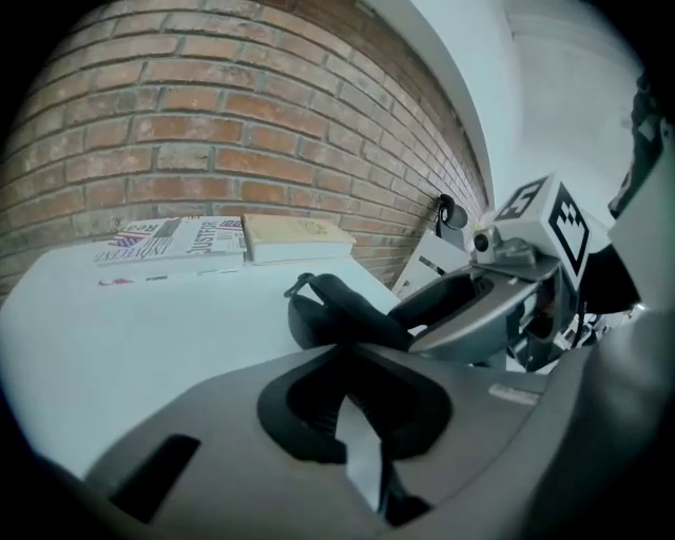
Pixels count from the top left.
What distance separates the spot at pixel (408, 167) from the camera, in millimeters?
542

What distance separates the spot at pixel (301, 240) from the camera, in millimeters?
281

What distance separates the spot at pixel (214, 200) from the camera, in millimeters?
274

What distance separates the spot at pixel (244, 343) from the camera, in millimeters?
143

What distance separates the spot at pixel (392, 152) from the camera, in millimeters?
465

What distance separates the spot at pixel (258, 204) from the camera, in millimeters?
338

